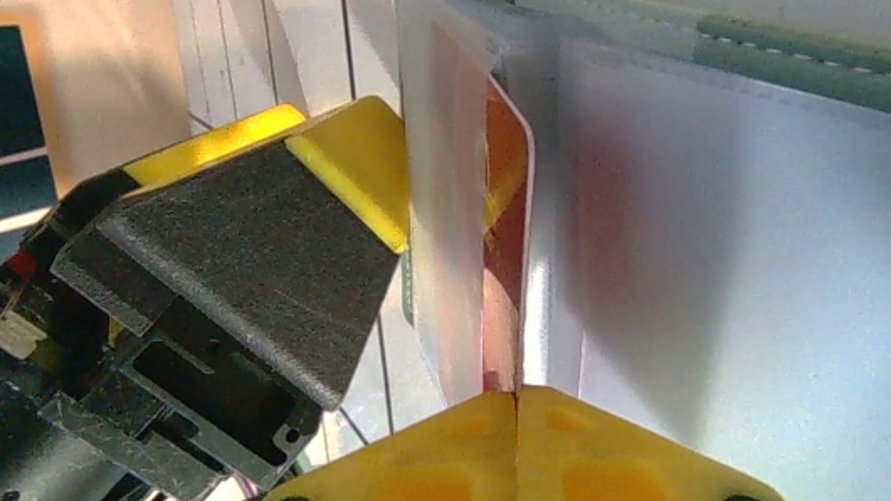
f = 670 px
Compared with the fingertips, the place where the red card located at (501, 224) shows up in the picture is higher.
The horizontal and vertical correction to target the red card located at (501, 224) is 0.2 cm to the left and 1.6 cm up.
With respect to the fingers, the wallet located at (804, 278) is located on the right.
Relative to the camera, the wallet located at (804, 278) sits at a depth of 8.2 cm.
